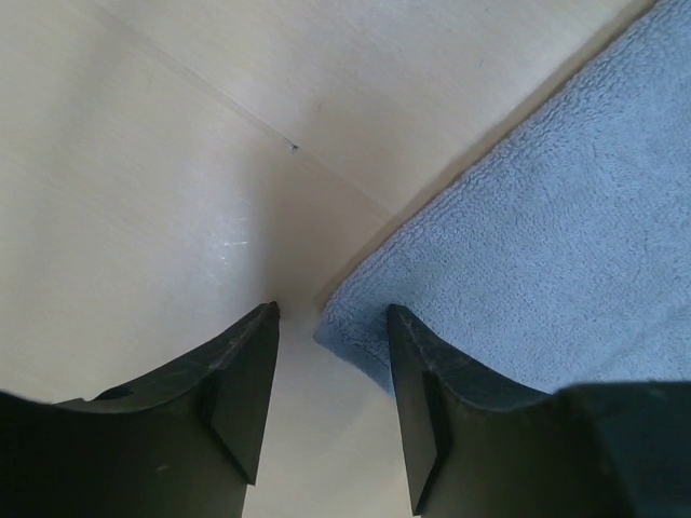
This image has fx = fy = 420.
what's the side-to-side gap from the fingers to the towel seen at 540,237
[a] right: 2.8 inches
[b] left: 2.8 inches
[a]
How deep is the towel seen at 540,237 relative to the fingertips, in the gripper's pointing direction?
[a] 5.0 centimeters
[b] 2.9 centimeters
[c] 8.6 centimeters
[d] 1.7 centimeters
[d]
